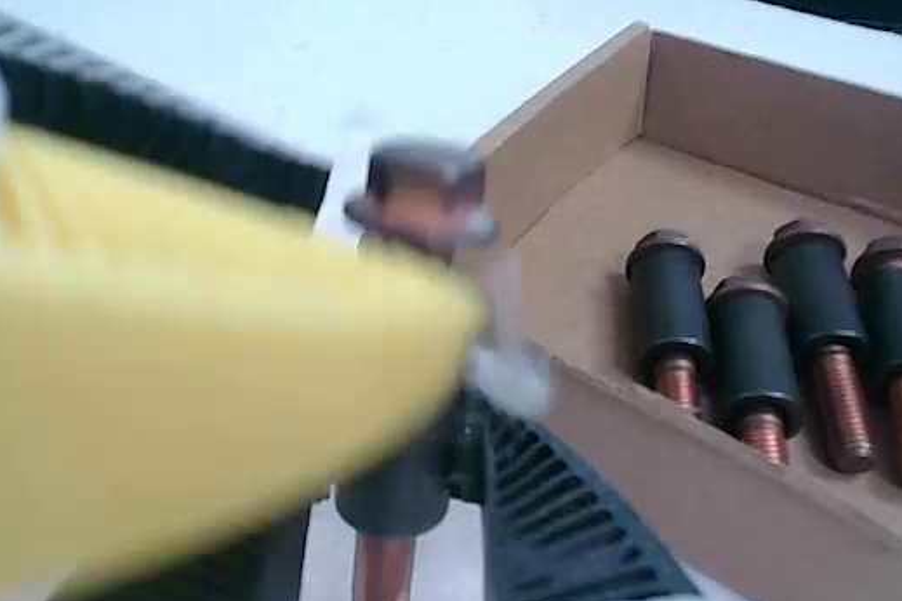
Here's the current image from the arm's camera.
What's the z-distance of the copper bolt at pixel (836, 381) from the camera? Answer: The depth is 19.8 cm.
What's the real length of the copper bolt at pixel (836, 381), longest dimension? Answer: It measures roughly 3.2 cm.
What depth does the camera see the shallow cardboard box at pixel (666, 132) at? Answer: 28.9 cm.
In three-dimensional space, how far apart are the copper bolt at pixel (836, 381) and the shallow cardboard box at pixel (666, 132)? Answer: Estimated: 12.2 cm.
